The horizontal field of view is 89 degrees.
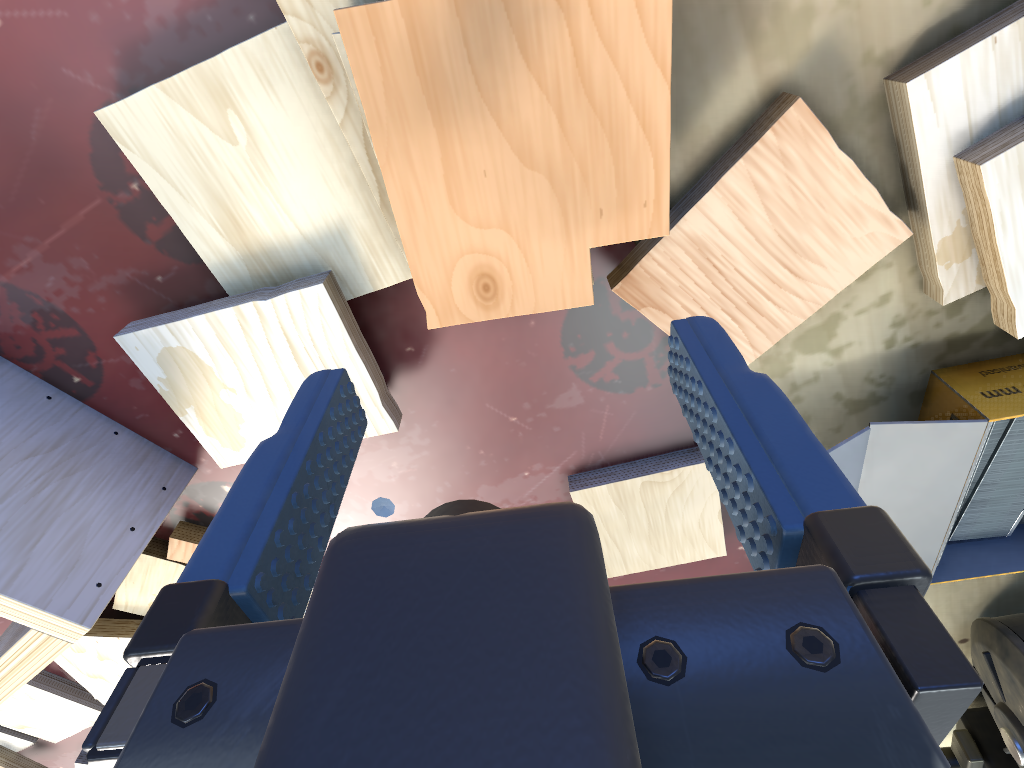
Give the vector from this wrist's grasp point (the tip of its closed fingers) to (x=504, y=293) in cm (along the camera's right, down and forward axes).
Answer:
(-0.2, -2.6, 3.7)

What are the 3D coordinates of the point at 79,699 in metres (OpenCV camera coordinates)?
(-0.336, 0.245, 0.405)

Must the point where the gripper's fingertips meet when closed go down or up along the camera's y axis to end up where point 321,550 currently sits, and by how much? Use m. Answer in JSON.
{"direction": "down", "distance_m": 0.035}

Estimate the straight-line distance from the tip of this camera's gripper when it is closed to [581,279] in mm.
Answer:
51

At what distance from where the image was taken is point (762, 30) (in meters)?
0.155

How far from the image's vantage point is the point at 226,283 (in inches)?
7.91

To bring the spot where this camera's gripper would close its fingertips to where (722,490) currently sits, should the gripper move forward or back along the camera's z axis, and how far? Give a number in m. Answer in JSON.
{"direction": "back", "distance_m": 0.033}

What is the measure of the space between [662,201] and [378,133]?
0.080 m

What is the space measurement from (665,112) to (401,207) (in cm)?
7.6

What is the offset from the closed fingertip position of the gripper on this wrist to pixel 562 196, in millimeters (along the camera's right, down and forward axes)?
(15, -51, 20)

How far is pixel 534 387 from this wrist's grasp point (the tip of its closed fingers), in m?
0.119

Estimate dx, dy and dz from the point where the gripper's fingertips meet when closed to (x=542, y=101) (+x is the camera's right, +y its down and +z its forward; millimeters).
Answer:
(8, -70, 6)

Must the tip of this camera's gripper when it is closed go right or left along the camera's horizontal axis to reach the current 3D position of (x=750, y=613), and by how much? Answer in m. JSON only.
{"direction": "right", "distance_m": 0.025}

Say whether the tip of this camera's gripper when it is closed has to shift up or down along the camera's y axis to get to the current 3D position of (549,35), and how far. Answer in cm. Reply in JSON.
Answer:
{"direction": "up", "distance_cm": 8.2}

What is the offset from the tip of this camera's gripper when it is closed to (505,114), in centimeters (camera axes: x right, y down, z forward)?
(-0.1, -6.8, 0.8)

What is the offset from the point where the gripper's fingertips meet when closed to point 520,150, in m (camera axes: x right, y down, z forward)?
(0.003, -0.061, 0.013)

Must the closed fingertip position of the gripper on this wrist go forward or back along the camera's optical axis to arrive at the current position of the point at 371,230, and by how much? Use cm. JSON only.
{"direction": "forward", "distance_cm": 6.2}

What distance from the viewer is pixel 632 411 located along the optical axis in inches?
10.05

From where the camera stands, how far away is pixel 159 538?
307mm

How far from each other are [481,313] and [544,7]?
82mm
